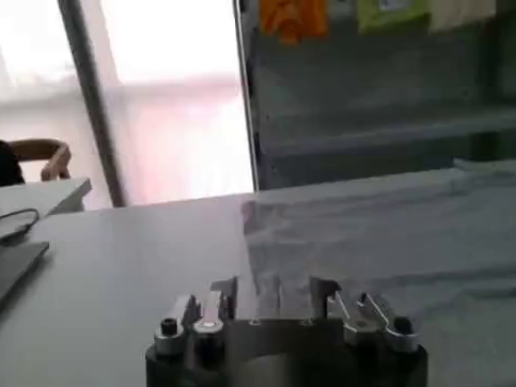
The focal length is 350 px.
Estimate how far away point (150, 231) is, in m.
0.46
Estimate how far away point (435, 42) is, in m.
1.32
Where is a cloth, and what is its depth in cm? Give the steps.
Pixel: (293, 19)
Endpoints: (261, 21), (327, 21)
Apparent span = 327 - 261 = 66 px
Physical span ≈ 17.7 cm
Distance = focal length * physical span / apparent span = 350 * 17.7 / 66 = 93.9 cm
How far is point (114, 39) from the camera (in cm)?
149.1
